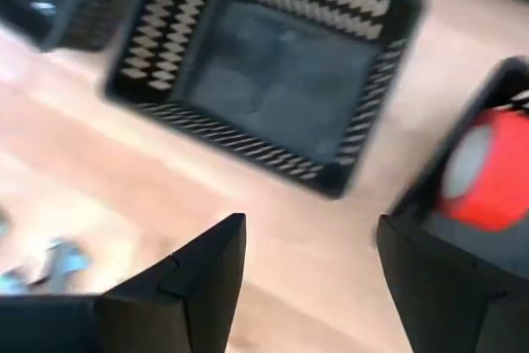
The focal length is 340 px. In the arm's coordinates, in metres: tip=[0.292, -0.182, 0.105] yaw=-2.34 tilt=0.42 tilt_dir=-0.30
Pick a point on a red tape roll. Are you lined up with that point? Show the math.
Red tape roll: at (502, 162)
Where the gripper would land: (334, 204)
Offset right in the image ~ 0.082 m
Offset up in the image ~ 0.025 m
Image right, in the arm's axes = (cos(yaw), sin(yaw)) = (cos(-2.34), sin(-2.34)) = (-0.696, -0.718)
Image up, in the arm's axes = (-sin(yaw), cos(yaw)) = (0.718, -0.696)
Move = offset right * image right + offset up * image up = 0.082 * (-0.696, -0.718) + 0.025 * (0.718, -0.696) = (-0.039, -0.076) m
Goal = tip + move = (0.292, -0.182) + (-0.039, -0.076) = (0.253, -0.258) m
Length of the move = sqrt((-0.039)**2 + (-0.076)**2) = 0.085 m
Lined up (within 0.02 m)? 0.085 >= 0.02, so no
